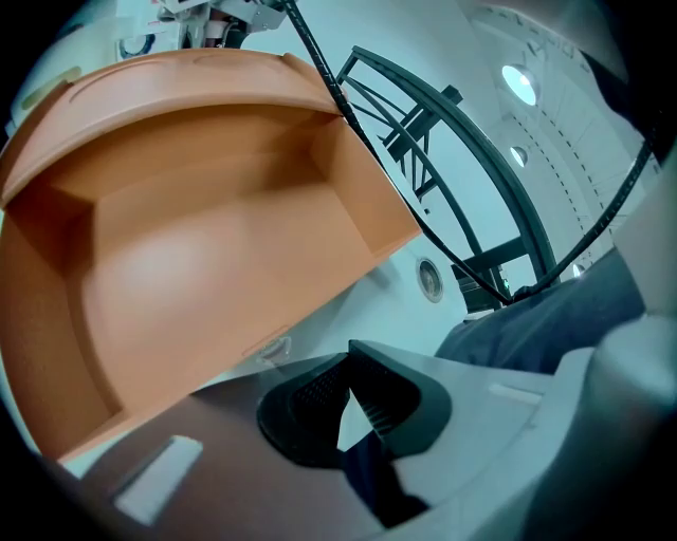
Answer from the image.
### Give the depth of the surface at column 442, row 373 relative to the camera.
roughly 58 millimeters

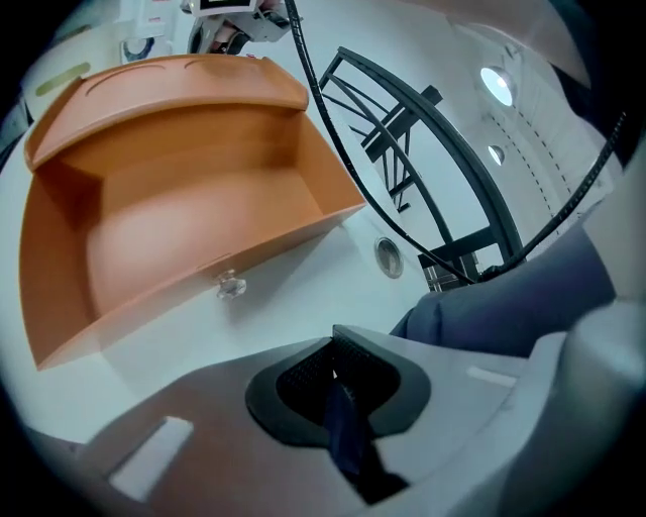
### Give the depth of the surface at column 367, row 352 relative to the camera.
roughly 71 millimeters

